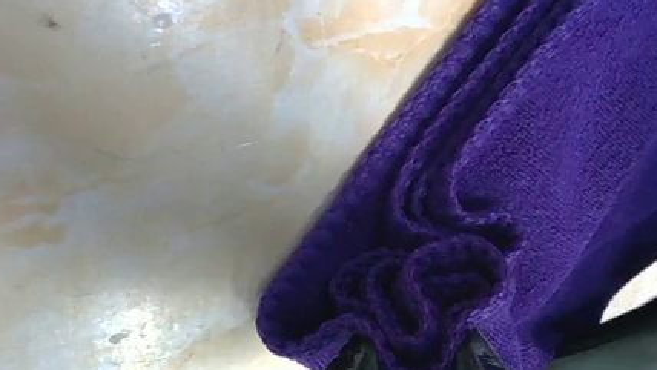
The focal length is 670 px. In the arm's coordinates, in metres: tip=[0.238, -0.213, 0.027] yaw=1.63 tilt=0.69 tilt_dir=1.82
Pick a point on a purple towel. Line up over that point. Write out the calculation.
Purple towel: pixel (547, 163)
Going straight down, the gripper lands at: (416, 342)
Offset right in the picture ≈ 0.044 m
Offset up in the picture ≈ 0.026 m
Picture right, in the arm's axes = (cos(yaw), sin(yaw)) = (cos(1.63), sin(1.63)) = (-0.059, 0.998)
Picture up, in the arm's axes = (-sin(yaw), cos(yaw)) = (-0.998, -0.059)
Move = offset right × picture right + offset up × picture up = 0.044 × (-0.059, 0.998) + 0.026 × (-0.998, -0.059) = (-0.029, 0.042) m
New position = tip + move = (0.238, -0.213) + (-0.029, 0.042) = (0.209, -0.171) m
Distance to move = √((-0.029)² + 0.042²) = 0.051 m
Lined up before moving (within 0.02 m)? 0.051 ≥ 0.02, so no
